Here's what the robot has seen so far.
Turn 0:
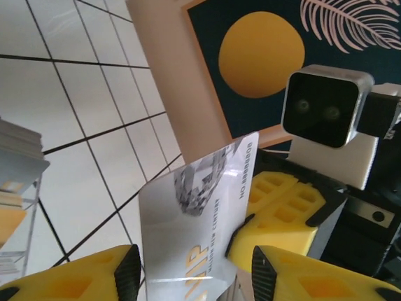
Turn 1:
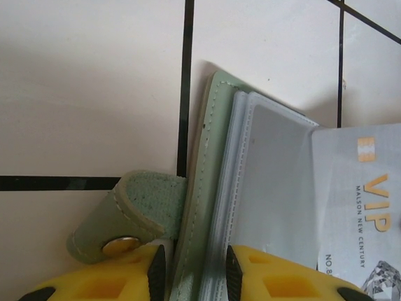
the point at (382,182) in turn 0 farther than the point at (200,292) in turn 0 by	0.10 m
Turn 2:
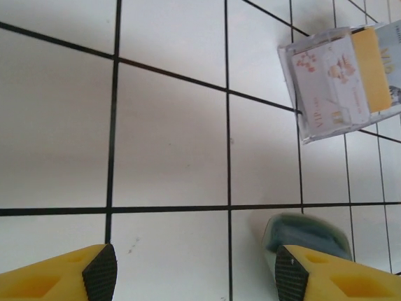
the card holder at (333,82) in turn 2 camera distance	0.29 m
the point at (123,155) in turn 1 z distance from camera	0.09 m
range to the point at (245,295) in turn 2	0.22 m
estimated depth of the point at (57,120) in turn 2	0.16 m
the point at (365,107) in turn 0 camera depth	0.16 m
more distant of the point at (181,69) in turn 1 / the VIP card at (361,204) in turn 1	The VIP card at (361,204) in turn 1
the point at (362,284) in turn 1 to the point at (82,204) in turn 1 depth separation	0.05 m
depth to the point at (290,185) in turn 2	0.28 m
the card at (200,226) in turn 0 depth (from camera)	0.10 m
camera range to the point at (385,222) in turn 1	0.13 m
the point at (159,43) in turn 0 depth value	0.65 m
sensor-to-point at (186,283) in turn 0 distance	0.10 m
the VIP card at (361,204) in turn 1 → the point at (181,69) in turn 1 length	0.10 m
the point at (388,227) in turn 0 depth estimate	0.16 m
